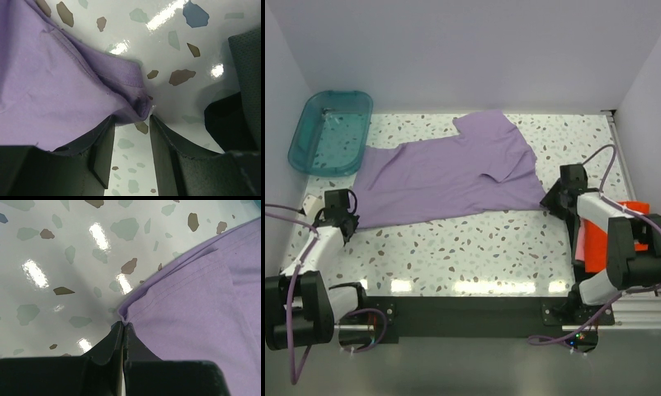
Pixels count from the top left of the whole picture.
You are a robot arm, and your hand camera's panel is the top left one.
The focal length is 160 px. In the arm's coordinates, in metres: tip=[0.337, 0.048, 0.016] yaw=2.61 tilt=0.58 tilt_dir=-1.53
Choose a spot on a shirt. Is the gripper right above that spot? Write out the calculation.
Shirt: at (134, 102)
Going straight down, the gripper lands at: (132, 119)
Error right in the picture ~ 0.002 m
Error up in the picture ~ 0.017 m
Picture right, in the arm's axes = (cos(yaw), sin(yaw)) = (cos(2.61), sin(2.61)) = (-0.862, 0.507)
Picture up, in the arm's axes = (-sin(yaw), cos(yaw)) = (-0.507, -0.862)
Move = error right * picture right + error up * picture up = 0.002 * (-0.862, 0.507) + 0.017 * (-0.507, -0.862) = (-0.010, -0.014) m
Target = tip + move = (0.337, 0.048) + (-0.010, -0.014) = (0.327, 0.034) m
Length of the move = sqrt((-0.010)**2 + (-0.014)**2) = 0.017 m
Lined up (within 0.02 m)? 0.017 < 0.02, so yes
